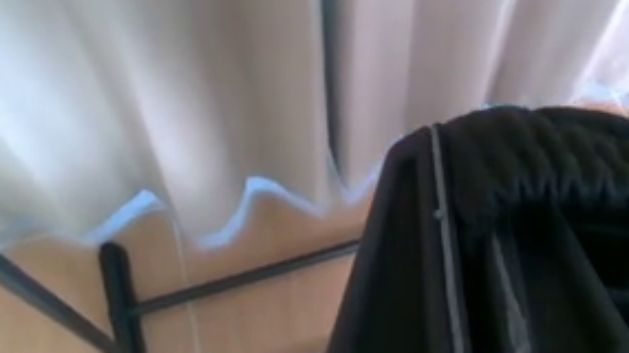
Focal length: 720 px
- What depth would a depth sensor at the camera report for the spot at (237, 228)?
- About 129.0 cm.
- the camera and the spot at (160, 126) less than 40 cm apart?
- No.
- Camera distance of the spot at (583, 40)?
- About 104.5 cm.
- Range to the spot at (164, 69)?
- About 90.4 cm.
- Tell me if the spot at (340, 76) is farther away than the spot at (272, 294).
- No.
